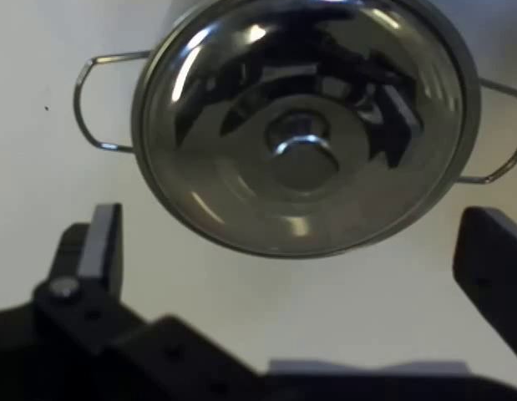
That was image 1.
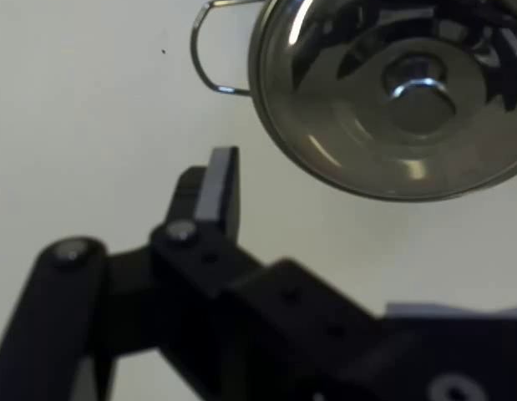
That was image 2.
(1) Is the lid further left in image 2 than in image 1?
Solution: No.
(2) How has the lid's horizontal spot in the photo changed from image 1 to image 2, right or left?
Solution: Right.
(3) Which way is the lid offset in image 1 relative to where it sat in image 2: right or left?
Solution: Left.
